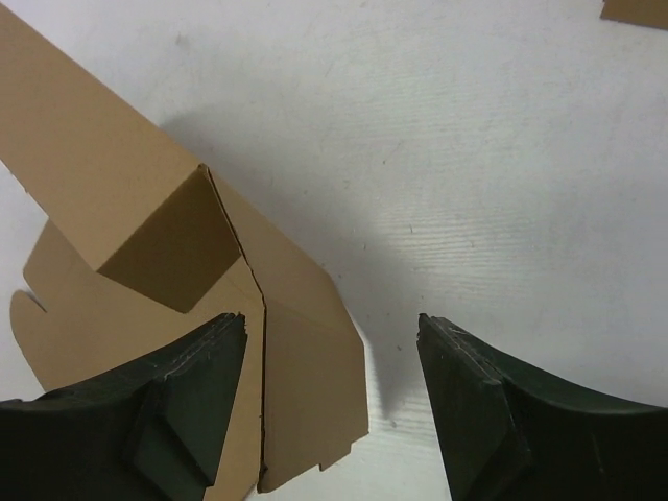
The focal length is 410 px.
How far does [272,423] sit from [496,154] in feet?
0.775

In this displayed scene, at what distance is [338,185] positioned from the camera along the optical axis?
0.334 m

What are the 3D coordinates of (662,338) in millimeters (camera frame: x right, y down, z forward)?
(193, 52, 237)

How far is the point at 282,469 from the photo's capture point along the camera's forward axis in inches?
5.56

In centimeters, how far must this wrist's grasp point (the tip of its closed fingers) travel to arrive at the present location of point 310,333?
4.4

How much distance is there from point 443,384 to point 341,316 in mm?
168

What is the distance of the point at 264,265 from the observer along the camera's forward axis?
17.0cm

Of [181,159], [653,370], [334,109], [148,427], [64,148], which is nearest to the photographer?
[148,427]

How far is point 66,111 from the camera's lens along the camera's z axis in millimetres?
196

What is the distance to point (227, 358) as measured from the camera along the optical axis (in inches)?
4.78

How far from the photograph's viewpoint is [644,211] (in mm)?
248

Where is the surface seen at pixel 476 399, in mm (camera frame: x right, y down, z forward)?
(31, 32, 88)

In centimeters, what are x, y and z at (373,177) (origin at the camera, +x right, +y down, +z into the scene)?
(3.2, -5.6, 32.3)

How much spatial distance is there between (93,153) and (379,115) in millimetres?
214

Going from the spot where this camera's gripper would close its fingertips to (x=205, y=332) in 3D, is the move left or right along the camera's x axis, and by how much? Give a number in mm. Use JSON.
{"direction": "left", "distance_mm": 33}

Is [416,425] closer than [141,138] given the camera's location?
No

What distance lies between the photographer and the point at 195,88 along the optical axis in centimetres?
41.1

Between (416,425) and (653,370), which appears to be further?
(416,425)

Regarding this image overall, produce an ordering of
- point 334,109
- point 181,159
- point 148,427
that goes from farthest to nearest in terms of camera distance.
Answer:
point 334,109
point 181,159
point 148,427

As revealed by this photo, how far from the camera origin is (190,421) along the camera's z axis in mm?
91

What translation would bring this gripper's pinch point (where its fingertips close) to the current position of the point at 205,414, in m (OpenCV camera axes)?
(-0.028, 0.022, -0.048)

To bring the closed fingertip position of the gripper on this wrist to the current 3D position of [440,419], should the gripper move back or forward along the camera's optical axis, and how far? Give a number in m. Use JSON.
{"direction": "back", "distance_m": 0.033}

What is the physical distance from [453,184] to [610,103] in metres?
0.109

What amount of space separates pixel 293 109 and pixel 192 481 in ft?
1.050

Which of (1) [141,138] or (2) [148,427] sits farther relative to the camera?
(1) [141,138]

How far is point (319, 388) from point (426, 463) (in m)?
0.141

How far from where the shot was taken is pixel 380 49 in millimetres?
333
